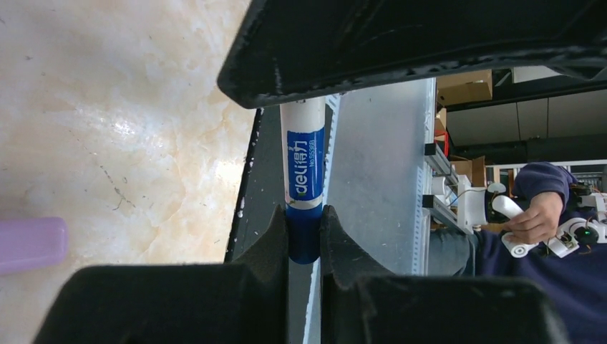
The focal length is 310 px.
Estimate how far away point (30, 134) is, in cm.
15.7
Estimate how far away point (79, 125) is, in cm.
17.4
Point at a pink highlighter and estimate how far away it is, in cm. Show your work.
Position in the image: (32, 236)
Edges: (31, 218), (34, 268)
Size in pixels = √((34 - 31)² + (268 - 218)²) = 50 px
True size ≈ 2.3 cm
Depth = focal length · true size / size in pixels = 310 · 2.3 / 50 = 14.3 cm
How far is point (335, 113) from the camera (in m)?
0.40
